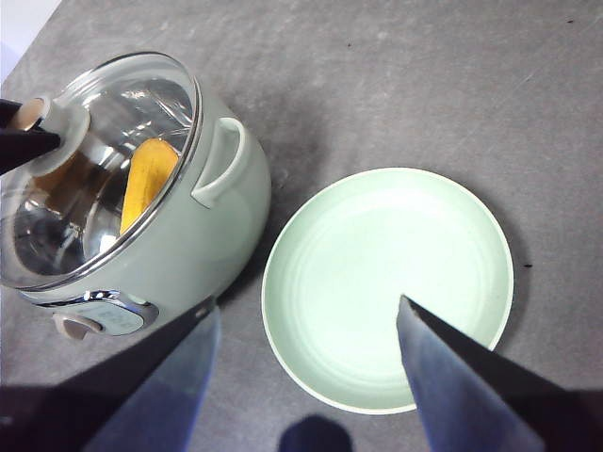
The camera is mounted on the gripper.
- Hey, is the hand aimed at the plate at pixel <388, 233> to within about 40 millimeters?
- no
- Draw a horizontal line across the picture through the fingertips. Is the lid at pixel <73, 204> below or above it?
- above
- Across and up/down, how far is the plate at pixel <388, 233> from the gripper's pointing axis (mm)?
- right: 70 millimeters, then down: 67 millimeters
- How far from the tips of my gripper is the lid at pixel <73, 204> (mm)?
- around 404 millimeters
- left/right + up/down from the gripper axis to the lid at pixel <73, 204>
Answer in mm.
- left: 247 millimeters, then down: 71 millimeters
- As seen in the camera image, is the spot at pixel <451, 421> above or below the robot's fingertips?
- below
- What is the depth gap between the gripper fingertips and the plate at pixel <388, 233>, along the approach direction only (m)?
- around 0.225 meters
